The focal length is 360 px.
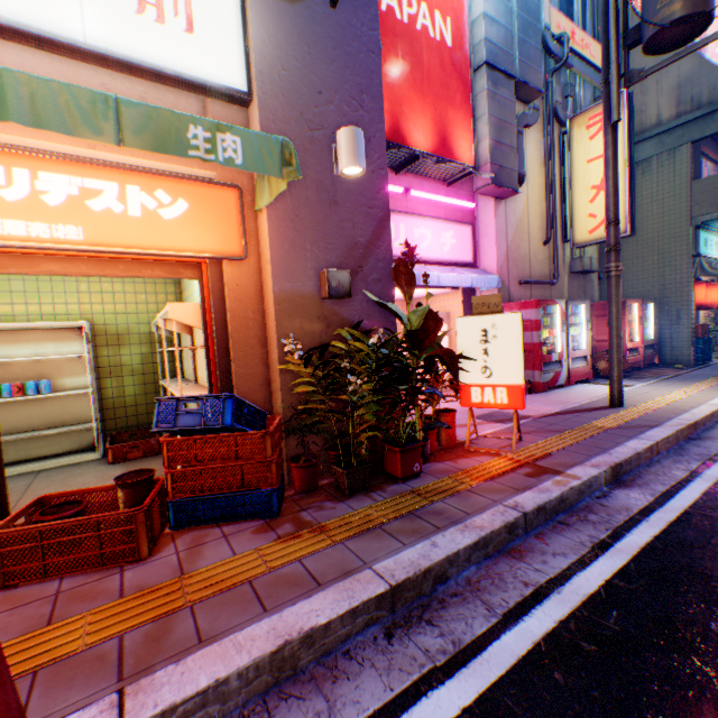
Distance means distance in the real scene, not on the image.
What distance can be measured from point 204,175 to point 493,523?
166 inches

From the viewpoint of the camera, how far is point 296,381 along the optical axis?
11.5 feet

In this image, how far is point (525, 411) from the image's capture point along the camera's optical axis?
6426 mm

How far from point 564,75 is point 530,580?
42.5 feet

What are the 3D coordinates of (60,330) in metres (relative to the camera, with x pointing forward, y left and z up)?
(5.30, 4.42, 0.42)

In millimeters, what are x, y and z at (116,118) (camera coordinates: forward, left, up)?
(2354, 1592, 1578)

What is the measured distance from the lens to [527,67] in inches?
327

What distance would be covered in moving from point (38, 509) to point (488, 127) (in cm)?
937

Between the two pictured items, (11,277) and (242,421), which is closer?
(242,421)

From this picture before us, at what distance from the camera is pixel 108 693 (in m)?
1.61

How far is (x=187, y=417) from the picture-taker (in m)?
2.74

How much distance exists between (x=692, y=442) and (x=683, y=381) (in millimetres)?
4527

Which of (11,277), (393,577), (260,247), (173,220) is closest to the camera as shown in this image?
(393,577)

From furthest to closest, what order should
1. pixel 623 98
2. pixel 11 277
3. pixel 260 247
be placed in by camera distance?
pixel 623 98, pixel 11 277, pixel 260 247

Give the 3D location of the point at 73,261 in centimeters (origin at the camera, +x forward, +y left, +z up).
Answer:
(317, 252, 86)

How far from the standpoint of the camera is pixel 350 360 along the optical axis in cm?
423

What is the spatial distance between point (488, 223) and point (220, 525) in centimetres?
841

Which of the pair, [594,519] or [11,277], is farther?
[11,277]

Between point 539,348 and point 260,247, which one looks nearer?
point 260,247

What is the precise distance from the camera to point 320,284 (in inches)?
157

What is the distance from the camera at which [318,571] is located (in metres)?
2.36

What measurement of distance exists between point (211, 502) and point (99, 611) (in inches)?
40.6

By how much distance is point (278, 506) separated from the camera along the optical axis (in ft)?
10.5
